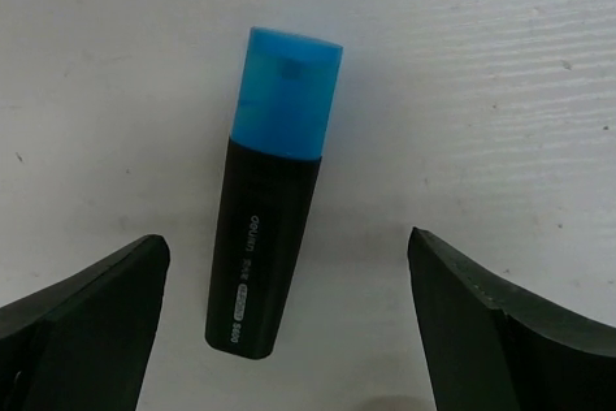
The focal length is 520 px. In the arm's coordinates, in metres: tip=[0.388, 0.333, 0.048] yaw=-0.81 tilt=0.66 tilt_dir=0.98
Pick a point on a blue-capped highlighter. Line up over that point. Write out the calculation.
Blue-capped highlighter: pixel (290, 76)
Spot straight below the gripper: (290, 238)
Error right in the image ≈ 0.002 m
Error up in the image ≈ 0.047 m
Image right, in the arm's axes = (cos(yaw), sin(yaw)) = (cos(-0.81), sin(-0.81)) = (0.689, -0.724)
Image up, in the arm's axes = (-sin(yaw), cos(yaw)) = (0.724, 0.689)
Move = error right × image right + error up × image up = 0.002 × (0.689, -0.724) + 0.047 × (0.724, 0.689) = (0.035, 0.031) m
Goal = tip + move = (0.388, 0.333) + (0.035, 0.031) = (0.423, 0.364) m
Distance to move = √(0.035² + 0.031²) = 0.047 m
Lined up before the move (within 0.02 m)? 0.047 ≥ 0.02, so no
